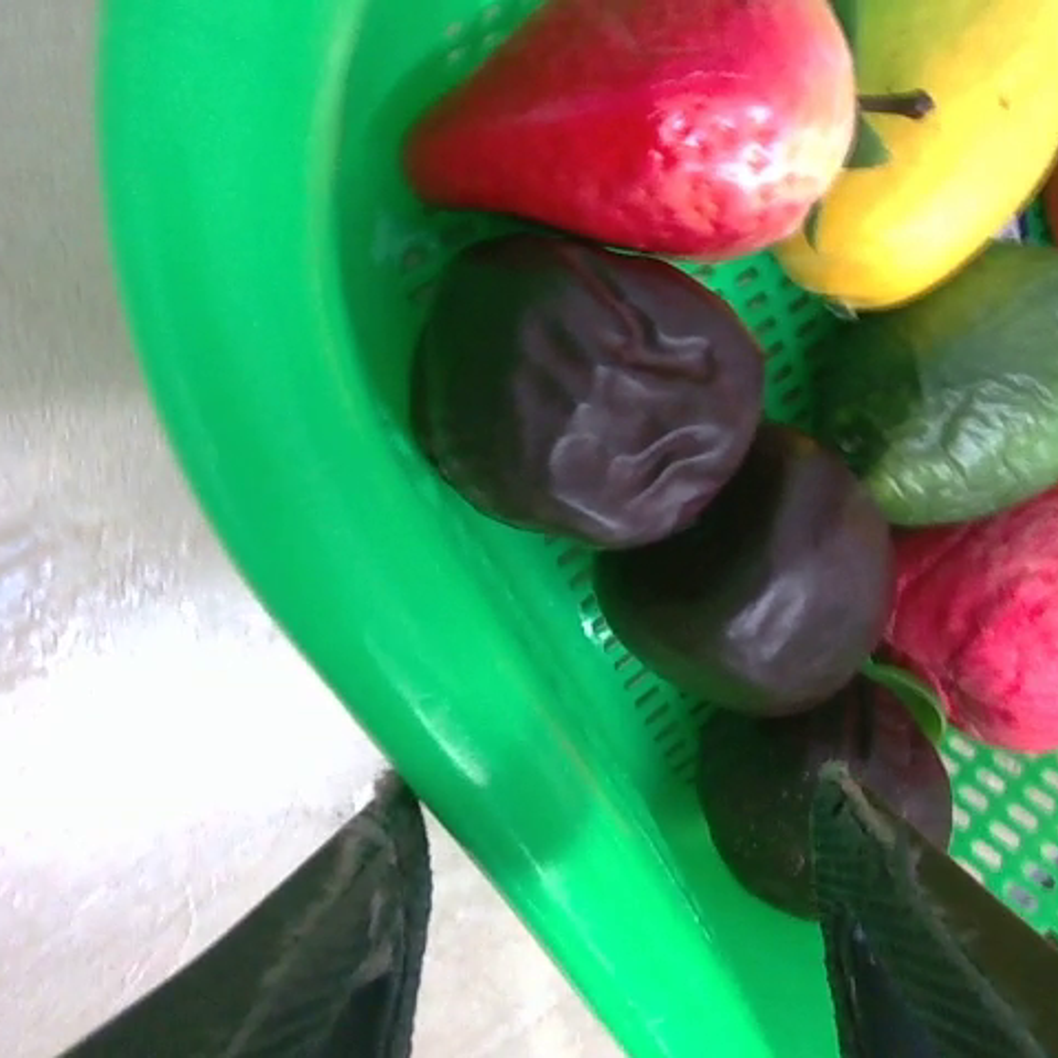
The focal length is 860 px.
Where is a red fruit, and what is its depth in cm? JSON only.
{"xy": [627, 113], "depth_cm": 12.2}
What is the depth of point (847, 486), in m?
0.164
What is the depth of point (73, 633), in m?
0.152
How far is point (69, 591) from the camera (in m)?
0.150
